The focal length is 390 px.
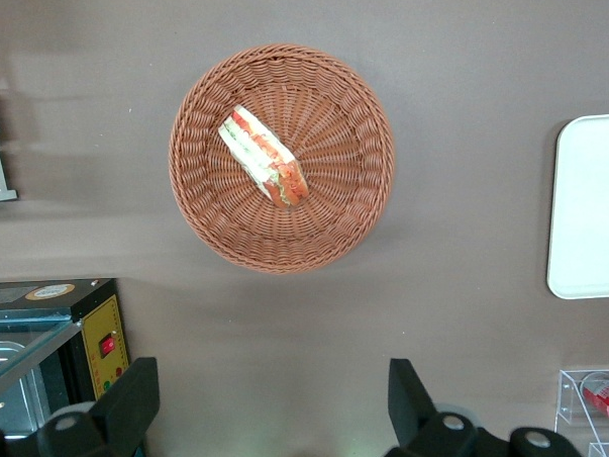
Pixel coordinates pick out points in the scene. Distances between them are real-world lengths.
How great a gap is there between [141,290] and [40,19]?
399mm

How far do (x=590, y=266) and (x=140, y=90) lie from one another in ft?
2.30

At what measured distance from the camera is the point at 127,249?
600mm

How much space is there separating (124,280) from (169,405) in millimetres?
231

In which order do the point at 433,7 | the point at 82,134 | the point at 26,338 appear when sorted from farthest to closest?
1. the point at 82,134
2. the point at 433,7
3. the point at 26,338

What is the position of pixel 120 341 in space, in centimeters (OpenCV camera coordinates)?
(-28.7, 17.6, 60.4)

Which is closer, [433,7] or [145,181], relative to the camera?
[433,7]

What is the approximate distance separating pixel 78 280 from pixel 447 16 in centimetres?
65.1

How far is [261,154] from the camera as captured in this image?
45.8cm

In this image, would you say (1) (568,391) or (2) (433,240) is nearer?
(2) (433,240)

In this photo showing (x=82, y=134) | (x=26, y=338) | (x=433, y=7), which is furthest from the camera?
(x=82, y=134)

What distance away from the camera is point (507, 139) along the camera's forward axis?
545 mm

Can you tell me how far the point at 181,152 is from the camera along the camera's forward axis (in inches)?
20.31

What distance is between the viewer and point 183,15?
20.77 inches

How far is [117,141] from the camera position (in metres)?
0.56

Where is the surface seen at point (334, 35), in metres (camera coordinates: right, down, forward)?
(0.040, -0.256, 0.526)

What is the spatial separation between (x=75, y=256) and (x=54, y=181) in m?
0.12

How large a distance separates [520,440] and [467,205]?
1.686 ft

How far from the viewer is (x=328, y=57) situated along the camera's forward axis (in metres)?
0.48

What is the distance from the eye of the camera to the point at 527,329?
0.60m

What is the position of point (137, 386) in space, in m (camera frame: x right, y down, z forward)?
(-0.056, 0.053, 0.129)

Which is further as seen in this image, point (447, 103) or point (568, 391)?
point (568, 391)

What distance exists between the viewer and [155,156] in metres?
0.57
